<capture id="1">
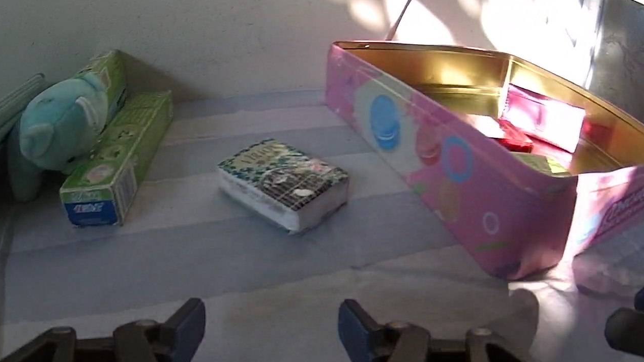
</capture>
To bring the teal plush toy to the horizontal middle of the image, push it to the right.
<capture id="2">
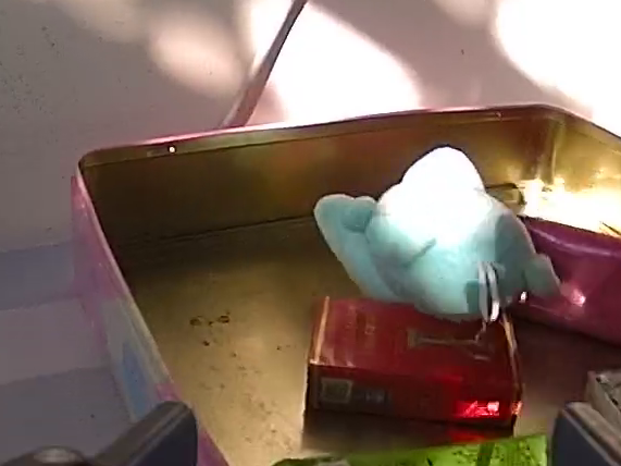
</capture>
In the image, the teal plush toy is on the right.
